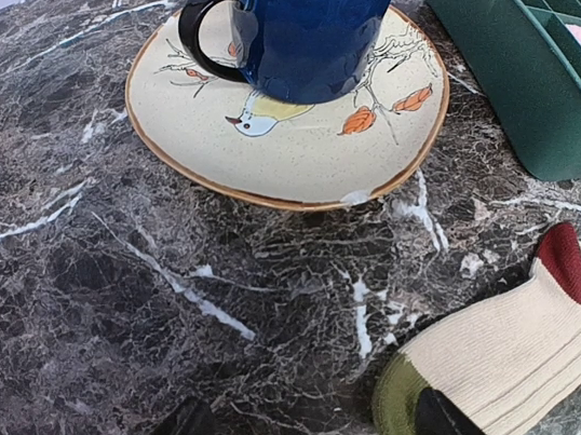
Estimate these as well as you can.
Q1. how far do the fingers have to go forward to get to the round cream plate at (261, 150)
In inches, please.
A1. 5.4 inches forward.

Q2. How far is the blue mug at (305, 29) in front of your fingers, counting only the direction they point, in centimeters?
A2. 11.8 centimeters forward.

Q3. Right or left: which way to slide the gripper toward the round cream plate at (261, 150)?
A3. I'd say left.

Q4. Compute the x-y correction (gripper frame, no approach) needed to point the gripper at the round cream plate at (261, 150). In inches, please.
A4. You'd move 1.0 inches to the left and 1.4 inches up.

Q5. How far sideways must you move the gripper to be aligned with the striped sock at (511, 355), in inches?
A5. Just about 4.1 inches to the right.

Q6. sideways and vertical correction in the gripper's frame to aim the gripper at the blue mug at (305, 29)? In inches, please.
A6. The sideways and vertical offset from the gripper's axis to the blue mug at (305, 29) is 0.1 inches to the left and 3.9 inches up.

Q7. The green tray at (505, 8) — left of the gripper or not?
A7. Nope

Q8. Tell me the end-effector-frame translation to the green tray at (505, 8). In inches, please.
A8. In the gripper frame, the offset from the fingertips to the green tray at (505, 8) is 4.9 inches to the right, 5.1 inches up and 6.4 inches forward.

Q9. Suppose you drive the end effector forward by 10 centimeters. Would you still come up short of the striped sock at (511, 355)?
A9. Nope

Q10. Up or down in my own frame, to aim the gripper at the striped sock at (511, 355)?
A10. For pointing at the striped sock at (511, 355), the required vertical shift in the end effector's frame is down.

